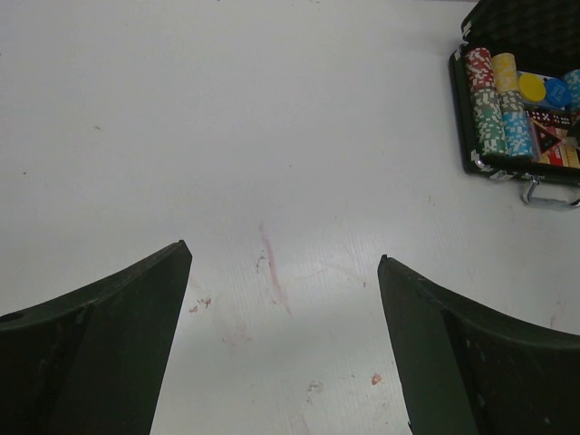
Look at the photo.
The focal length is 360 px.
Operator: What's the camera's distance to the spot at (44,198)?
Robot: 37.0 cm
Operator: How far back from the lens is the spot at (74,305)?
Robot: 9.3 cm
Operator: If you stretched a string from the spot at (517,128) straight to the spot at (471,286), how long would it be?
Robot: 23.8 cm
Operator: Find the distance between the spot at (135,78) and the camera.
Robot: 43.1 cm
